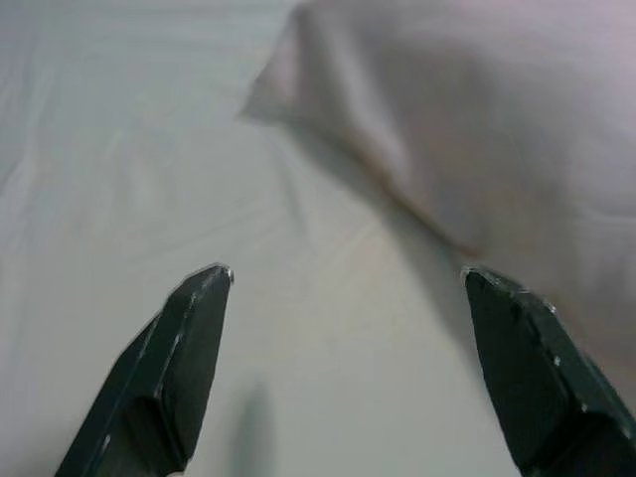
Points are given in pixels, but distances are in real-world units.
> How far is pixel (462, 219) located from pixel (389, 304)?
approx. 3.2 in
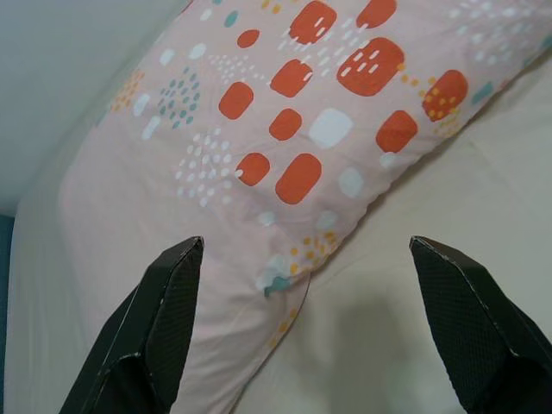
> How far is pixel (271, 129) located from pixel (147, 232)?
approx. 5.5 in
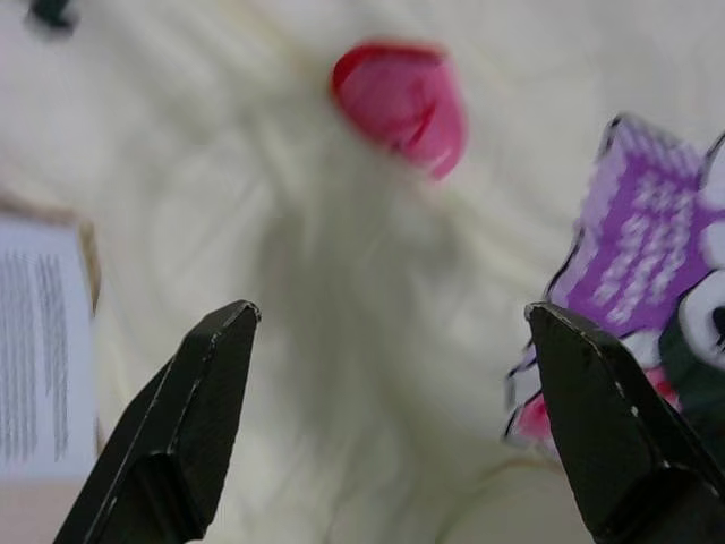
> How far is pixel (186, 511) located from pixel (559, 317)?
approx. 3.1 in
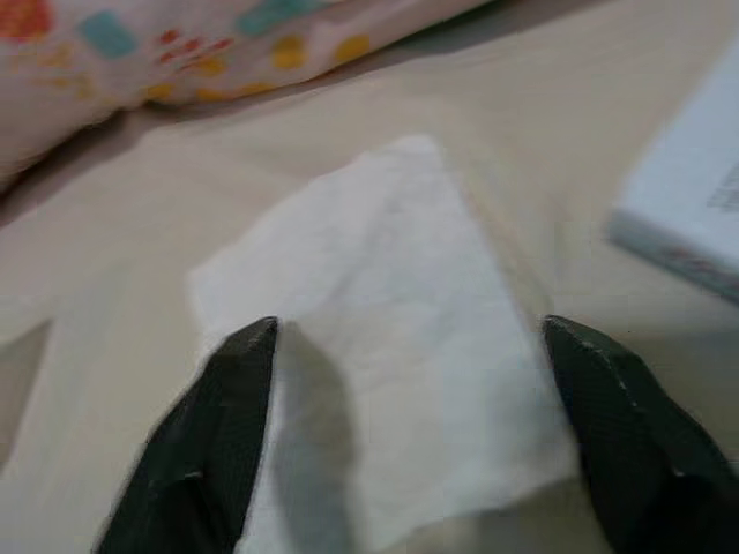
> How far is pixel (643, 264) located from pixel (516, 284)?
approx. 1.0 in
